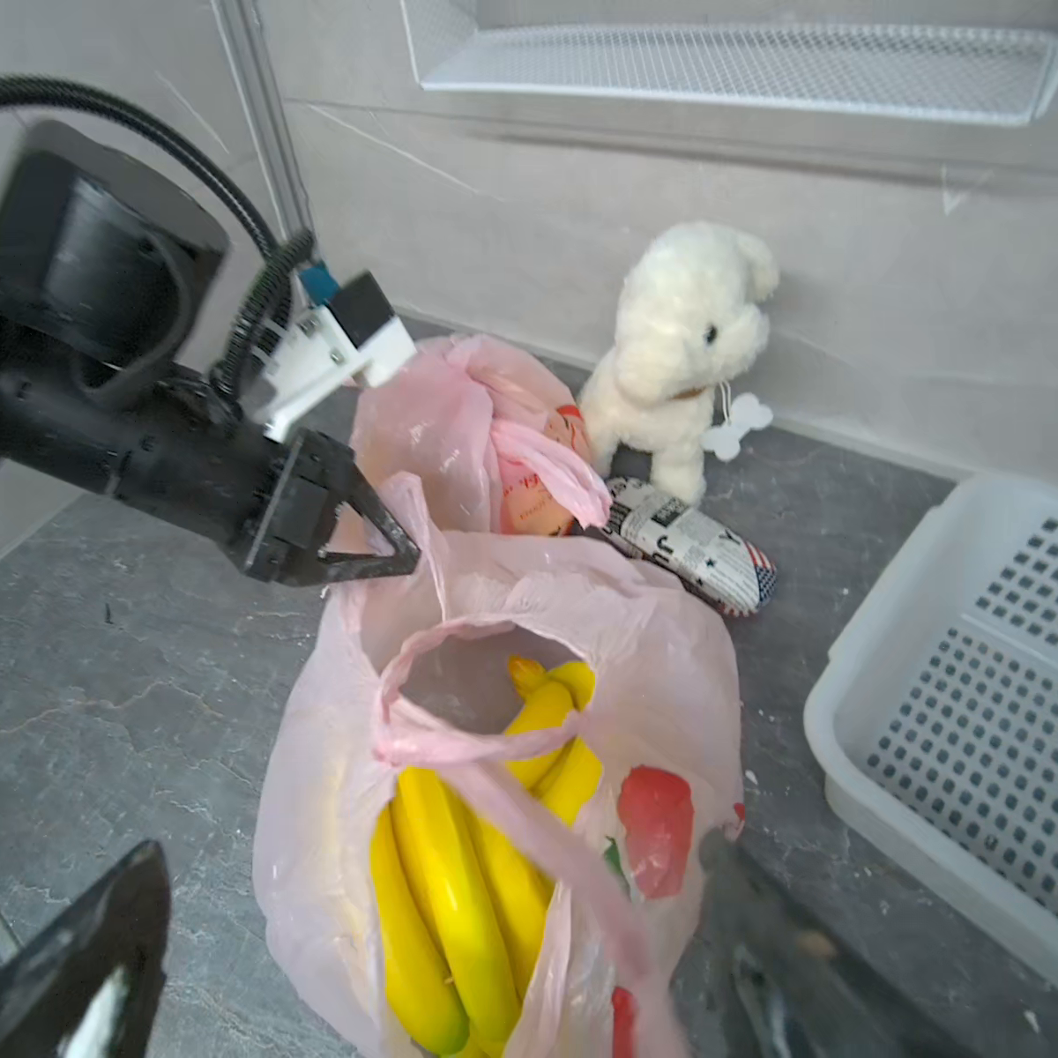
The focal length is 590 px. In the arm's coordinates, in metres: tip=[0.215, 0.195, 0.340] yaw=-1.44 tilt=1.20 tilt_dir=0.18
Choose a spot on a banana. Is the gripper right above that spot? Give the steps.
Banana: pixel (403, 979)
Spot straight below the gripper: (498, 1001)
Gap right in the picture ~ -0.036 m
Gap up in the picture ~ 0.006 m
Picture right, in the arm's axes = (cos(yaw), sin(yaw)) = (cos(-1.44), sin(-1.44)) = (0.130, -0.991)
Picture up, in the arm's axes = (-sin(yaw), cos(yaw)) = (0.991, 0.130)
Move = gap right * picture right + gap up * picture up = -0.036 * (0.130, -0.991) + 0.006 * (0.991, 0.130) = (0.001, 0.036) m
New position = tip + move = (0.215, 0.195) + (0.001, 0.036) = (0.216, 0.231) m
Length of the move = sqrt(0.001**2 + 0.036**2) = 0.036 m
Lined up (within 0.02 m)? 0.036 >= 0.02, so no
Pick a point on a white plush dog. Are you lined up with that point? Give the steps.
White plush dog: pixel (691, 336)
Spot straight below the gripper: (498, 1001)
Gap right in the picture ~ 0.154 m
Gap up in the picture ~ 0.351 m
Picture right, in the arm's axes = (cos(yaw), sin(yaw)) = (cos(-1.44), sin(-1.44)) = (0.130, -0.991)
Picture up, in the arm's axes = (-sin(yaw), cos(yaw)) = (0.991, 0.130)
Move = gap right * picture right + gap up * picture up = 0.154 * (0.130, -0.991) + 0.351 * (0.991, 0.130) = (0.368, -0.107) m
New position = tip + move = (0.215, 0.195) + (0.368, -0.107) = (0.583, 0.088) m
Length of the move = sqrt(0.368**2 + (-0.107)**2) = 0.383 m
Lined up (within 0.02 m)? 0.383 >= 0.02, so no
